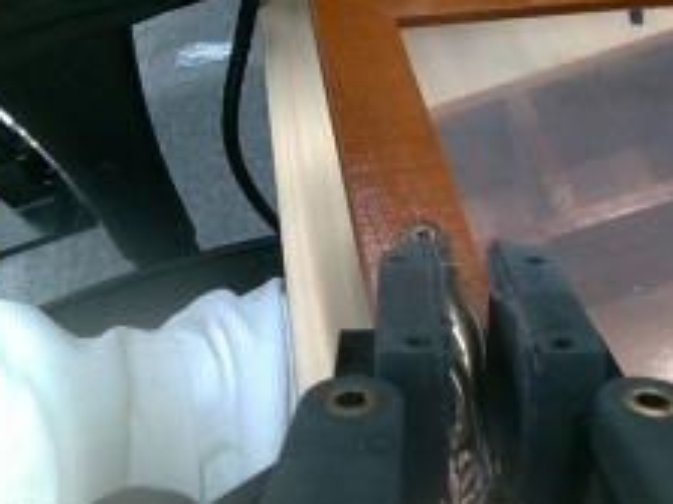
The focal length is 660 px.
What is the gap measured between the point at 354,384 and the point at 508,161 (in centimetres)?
13.0

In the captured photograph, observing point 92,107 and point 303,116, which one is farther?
point 92,107

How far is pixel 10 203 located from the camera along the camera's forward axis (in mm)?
1482

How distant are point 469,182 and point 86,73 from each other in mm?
300

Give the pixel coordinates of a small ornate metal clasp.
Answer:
[466, 393]

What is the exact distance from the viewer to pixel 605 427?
0.227 feet

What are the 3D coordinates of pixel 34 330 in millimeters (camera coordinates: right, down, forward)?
(-156, 41, 359)

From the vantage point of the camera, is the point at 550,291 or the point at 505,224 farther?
the point at 505,224

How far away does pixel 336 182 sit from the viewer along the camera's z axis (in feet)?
1.017

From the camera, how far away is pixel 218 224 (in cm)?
131.6

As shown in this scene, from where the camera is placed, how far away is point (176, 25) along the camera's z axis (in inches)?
70.23

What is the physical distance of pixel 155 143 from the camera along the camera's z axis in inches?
18.67

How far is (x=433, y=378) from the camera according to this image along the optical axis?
0.079 m

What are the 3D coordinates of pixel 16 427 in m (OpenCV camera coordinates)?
(-0.140, 0.078, 0.304)

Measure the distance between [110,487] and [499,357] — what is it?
267 millimetres

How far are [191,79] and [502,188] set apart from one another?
5.046 feet

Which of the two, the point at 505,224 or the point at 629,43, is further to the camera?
the point at 629,43

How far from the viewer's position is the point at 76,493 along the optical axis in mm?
295
